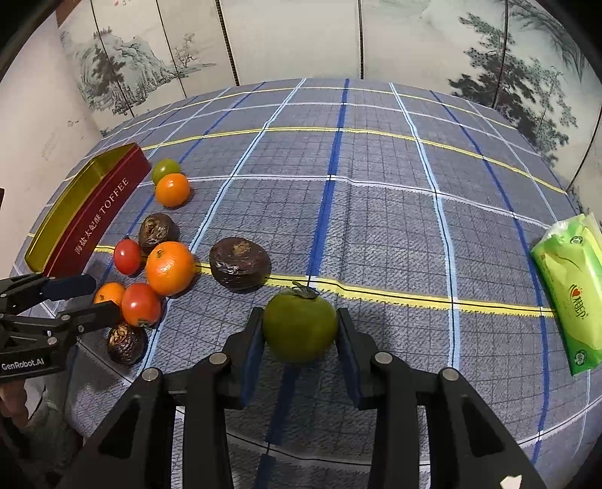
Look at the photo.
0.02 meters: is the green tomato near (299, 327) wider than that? yes
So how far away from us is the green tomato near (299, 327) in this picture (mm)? 98 millimeters
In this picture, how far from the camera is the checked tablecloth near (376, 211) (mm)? 181 millimeters
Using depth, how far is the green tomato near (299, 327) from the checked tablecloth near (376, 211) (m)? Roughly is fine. 0.12 meters
